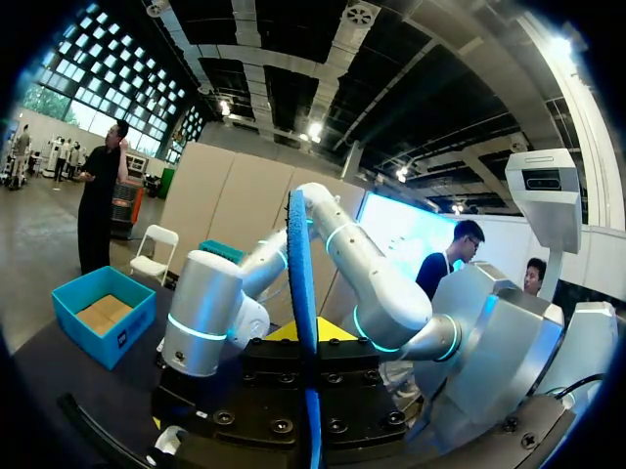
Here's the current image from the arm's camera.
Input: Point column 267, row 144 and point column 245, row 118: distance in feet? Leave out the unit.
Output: 4
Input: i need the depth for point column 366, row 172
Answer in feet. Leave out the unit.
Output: 22
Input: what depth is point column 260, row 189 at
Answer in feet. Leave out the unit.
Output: 7
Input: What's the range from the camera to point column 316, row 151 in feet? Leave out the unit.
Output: 22
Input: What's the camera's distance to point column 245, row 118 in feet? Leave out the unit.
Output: 21
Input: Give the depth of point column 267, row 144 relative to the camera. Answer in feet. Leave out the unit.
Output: 22
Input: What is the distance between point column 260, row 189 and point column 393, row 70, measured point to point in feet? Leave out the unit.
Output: 11
